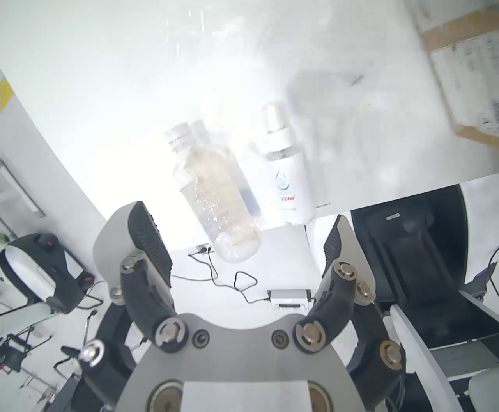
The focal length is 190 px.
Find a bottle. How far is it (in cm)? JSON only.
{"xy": [286, 160], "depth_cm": 19.4}
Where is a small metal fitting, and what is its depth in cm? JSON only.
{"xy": [91, 354], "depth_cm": 6.4}
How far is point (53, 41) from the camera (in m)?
0.199
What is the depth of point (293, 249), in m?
1.089
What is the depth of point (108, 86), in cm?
22.0
